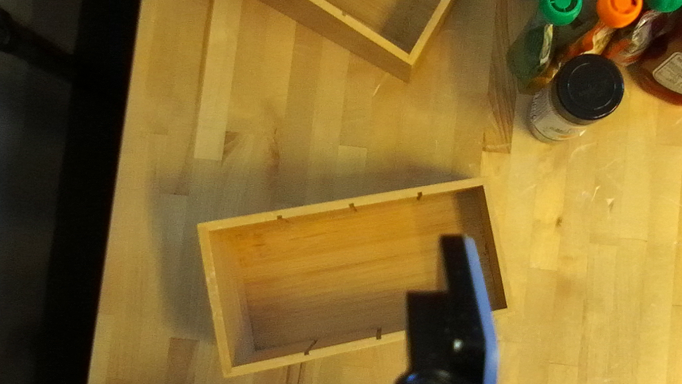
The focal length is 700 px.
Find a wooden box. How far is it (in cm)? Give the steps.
Pixel: (315, 268)
Opposite edges: (209, 301), (495, 248)
Size in pixels = sqrt((495 - 209)^2 + (301 - 248)^2) = 291 px
Actual size: about 26.2 cm
Depth = focal length * actual size / size in pixels = 700 * 26.2 / 291 = 63.0 cm
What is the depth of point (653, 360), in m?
0.67
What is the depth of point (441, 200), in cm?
66.8
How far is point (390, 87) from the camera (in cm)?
69.1
